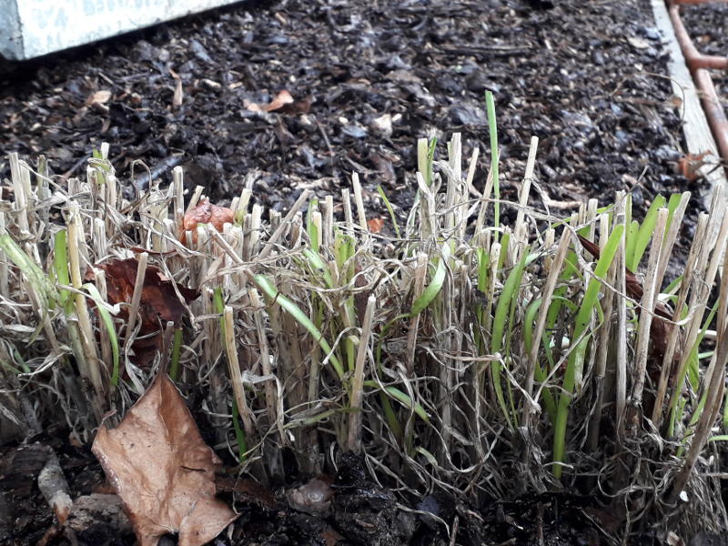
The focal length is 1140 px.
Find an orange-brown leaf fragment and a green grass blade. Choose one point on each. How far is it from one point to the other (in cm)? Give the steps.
Orange-brown leaf fragment: at (149, 303), depth: about 53.6 cm
Green grass blade: at (581, 347), depth: about 51.4 cm
Gap across the image: about 20.0 cm
Depth gap = 53.6 - 51.4 = 2.2 cm
Total distance = sqrt(gap across the image^2 + depth gap^2) = sqrt(20.0^2 + 2.2^2) = 20.1 cm
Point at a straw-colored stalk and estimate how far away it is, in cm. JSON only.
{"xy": [621, 322], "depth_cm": 51.3}
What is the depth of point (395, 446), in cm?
53.1
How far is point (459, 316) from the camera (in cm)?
52.5
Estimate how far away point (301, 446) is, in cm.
54.2
